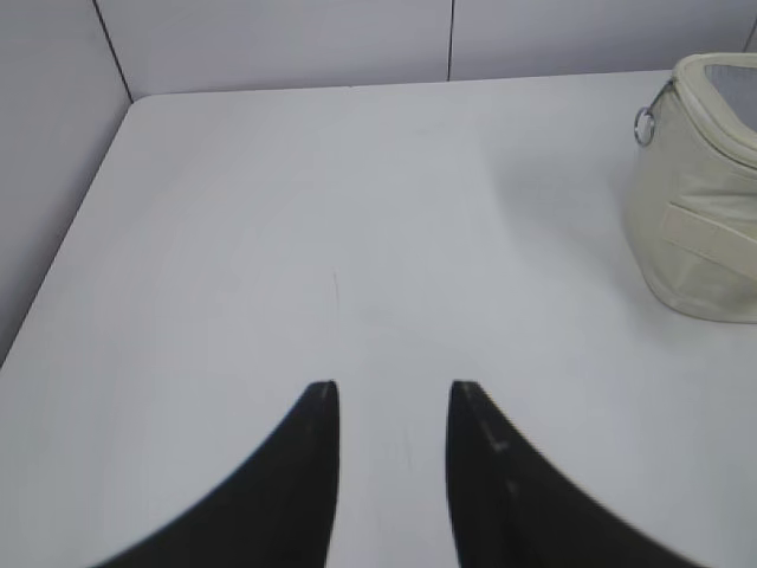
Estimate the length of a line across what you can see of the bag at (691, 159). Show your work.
True size ≈ 19.8 cm
Edge pixels: (691, 56), (691, 315)
Apparent size = 315 - 56 = 259 px
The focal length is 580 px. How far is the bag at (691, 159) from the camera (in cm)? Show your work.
Distance = focal length × true size / apparent size = 580 × 19.8 / 259 = 44.3 cm
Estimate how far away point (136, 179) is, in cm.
60.3
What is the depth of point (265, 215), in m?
0.554
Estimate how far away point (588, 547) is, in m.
0.065
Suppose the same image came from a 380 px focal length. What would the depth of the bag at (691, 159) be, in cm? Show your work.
Distance = focal length × true size / apparent size = 380 × 19.8 / 259 = 29.1 cm
